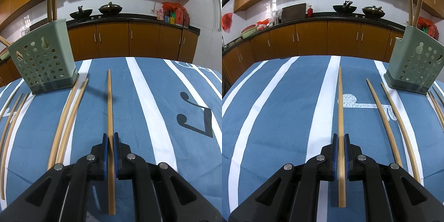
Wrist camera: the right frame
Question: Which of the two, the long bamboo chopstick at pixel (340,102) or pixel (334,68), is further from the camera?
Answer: Pixel (334,68).

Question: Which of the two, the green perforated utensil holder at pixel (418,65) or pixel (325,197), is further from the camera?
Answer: The green perforated utensil holder at pixel (418,65).

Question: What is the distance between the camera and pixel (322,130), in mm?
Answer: 141 mm.

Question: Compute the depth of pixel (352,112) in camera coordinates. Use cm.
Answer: 16.1 cm.

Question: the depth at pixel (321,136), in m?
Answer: 0.135 m.

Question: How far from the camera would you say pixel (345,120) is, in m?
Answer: 0.152 m.

